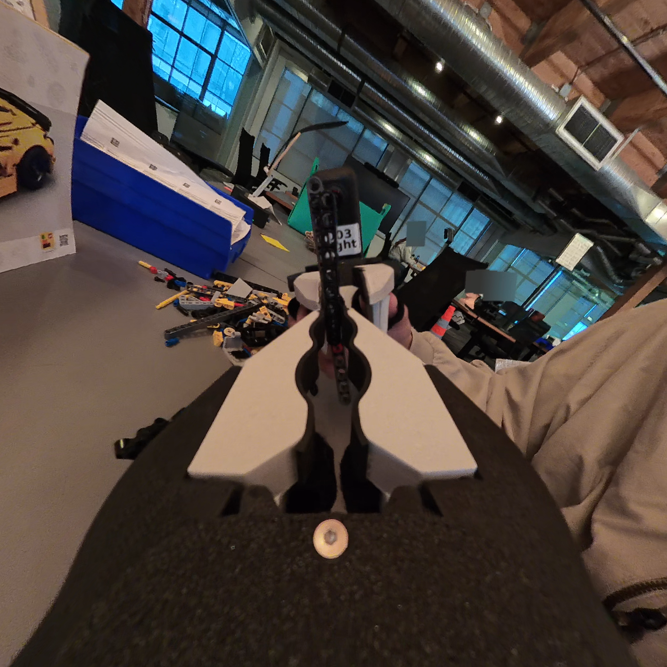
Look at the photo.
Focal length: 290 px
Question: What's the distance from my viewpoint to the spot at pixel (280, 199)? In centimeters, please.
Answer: The depth is 265.8 cm.

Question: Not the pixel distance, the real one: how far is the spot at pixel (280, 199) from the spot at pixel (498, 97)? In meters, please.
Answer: Best guess: 2.607 m.

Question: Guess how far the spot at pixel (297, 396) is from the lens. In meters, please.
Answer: Its depth is about 0.083 m.

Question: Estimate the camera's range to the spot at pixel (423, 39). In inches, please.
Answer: Around 115.7 in.

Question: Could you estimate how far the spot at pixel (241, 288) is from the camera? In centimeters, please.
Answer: Roughly 41.8 cm.

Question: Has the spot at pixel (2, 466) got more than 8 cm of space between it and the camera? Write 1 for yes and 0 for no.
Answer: 1

